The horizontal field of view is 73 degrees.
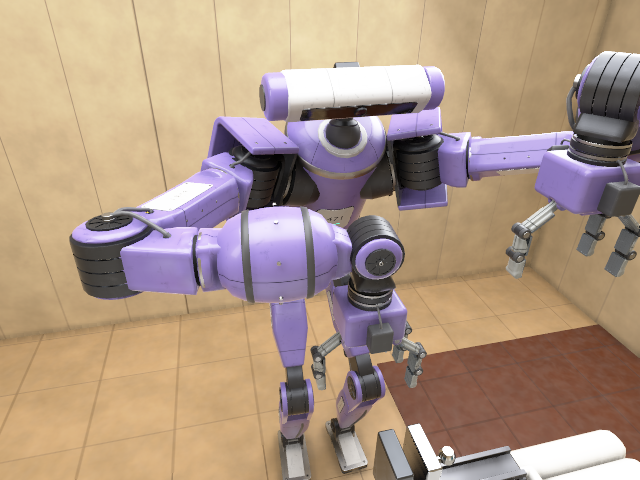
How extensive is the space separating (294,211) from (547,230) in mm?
2363

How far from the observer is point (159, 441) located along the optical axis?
1.610 meters

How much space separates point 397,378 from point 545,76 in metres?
1.572

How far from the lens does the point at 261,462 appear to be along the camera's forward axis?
60.79 inches

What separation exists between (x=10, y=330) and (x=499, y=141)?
7.427ft

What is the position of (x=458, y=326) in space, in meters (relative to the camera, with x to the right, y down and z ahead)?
(0.700, 0.437, 2.183)

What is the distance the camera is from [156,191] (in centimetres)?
188.1

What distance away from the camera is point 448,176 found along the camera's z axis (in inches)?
35.55

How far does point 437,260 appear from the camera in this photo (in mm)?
2465

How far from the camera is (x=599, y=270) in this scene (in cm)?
216.5

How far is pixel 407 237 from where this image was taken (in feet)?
7.651

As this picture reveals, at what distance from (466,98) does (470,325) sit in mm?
1110

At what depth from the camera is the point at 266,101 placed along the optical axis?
0.719 meters

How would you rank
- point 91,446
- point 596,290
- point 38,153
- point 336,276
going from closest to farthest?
point 336,276
point 91,446
point 38,153
point 596,290

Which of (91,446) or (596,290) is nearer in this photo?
(91,446)

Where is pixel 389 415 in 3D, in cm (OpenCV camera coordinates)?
(27.7, 69.9, 172.2)

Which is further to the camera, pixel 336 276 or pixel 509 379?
pixel 509 379

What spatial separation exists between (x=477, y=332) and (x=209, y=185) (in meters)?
1.809

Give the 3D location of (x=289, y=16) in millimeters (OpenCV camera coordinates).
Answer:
(-118, -862, 1667)

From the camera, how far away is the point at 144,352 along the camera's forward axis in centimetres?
199.9

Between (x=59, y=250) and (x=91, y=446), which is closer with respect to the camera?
(x=91, y=446)

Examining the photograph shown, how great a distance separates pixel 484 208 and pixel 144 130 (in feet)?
5.713

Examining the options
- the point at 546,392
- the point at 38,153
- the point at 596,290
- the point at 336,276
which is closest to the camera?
the point at 336,276
